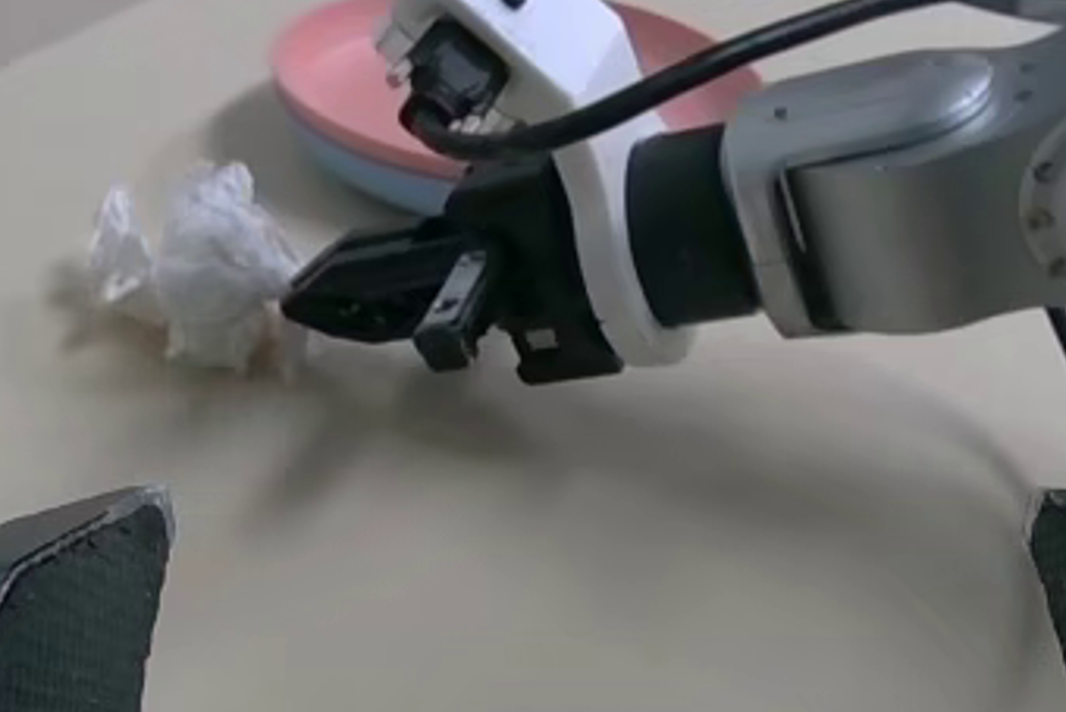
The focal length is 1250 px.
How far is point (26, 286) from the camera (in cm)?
39.7
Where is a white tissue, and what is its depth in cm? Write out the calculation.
Pixel: (211, 283)
Endpoints: (190, 175), (198, 363)
Span in the image = √((198 − 190)² + (363 − 175)²) = 188 px
Real span ≈ 5.9 cm
Depth = focal length × real span ÷ span in the image = 1250 × 5.9 ÷ 188 = 39.2 cm
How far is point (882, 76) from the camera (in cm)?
27.8
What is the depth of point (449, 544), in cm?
30.6
